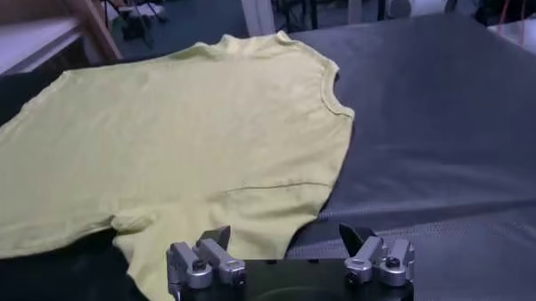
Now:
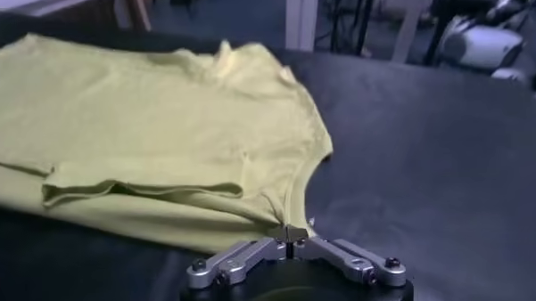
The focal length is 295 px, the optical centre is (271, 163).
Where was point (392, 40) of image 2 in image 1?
[343, 15]
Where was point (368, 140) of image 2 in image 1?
[353, 82]
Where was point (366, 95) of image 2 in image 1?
[341, 53]
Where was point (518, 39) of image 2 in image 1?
out of view
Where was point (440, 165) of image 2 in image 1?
[412, 83]
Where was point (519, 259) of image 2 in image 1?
[483, 123]
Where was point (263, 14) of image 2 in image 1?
[216, 25]
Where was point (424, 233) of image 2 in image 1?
[414, 127]
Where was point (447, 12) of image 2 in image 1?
out of view
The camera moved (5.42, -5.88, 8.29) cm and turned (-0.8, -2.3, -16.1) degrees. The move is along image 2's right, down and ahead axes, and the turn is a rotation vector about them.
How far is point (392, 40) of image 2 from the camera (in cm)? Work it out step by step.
In image 1: (343, 15)
Lens distortion: small
Without the rotation = (343, 15) rotated by (0.8, 2.3, 16.1) degrees = (396, 36)
Parallax in x = 396 - 392 = 4 px, too small to triangulate
Estimated depth ≈ 274.1 cm
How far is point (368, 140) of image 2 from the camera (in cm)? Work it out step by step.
In image 1: (353, 82)
Lens distortion: small
Without the rotation = (353, 82) rotated by (0.8, 2.3, 16.1) degrees = (386, 105)
Parallax in y = 105 - 140 = -35 px
Pixels from centre = 105 - 163 = -58 px
Depth = (focal length · move down - pixels from centre · move ahead) / parallax = (295 · (-5.88) - (-58) · 8.29) / (-35) = (-1734.6 - (-480.82)) / (-35) = -1253.78 / (-35) = 35.8 cm
